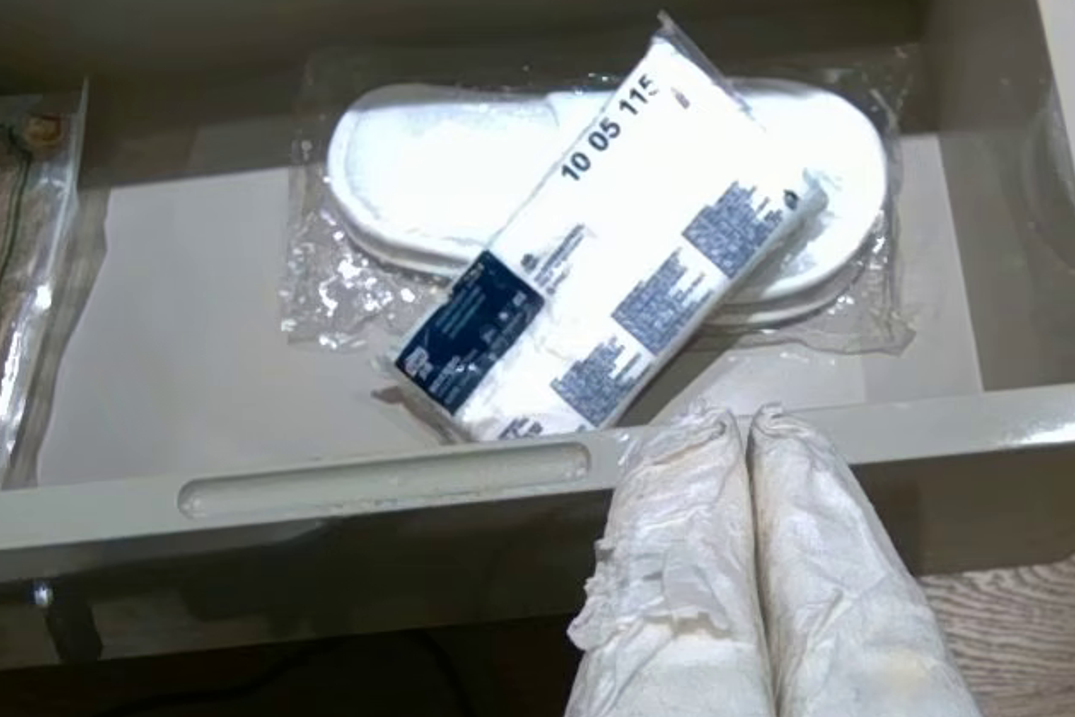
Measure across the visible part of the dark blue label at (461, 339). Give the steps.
Real size ~ 6.5 cm
Opposite edges: (421, 388), (515, 274)
Size in pixels = sqrt((515 - 421)**2 + (388 - 274)**2) = 148 px
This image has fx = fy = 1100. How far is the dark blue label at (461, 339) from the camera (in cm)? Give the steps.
Depth = focal length * real size / size in pixels = 1100 * 6.5 / 148 = 48.3 cm
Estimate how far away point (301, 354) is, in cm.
53.2
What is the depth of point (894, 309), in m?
0.517
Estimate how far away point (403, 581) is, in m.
0.370
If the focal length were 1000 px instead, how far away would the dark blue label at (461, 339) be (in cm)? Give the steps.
Depth = focal length * real size / size in pixels = 1000 * 6.5 / 148 = 43.9 cm
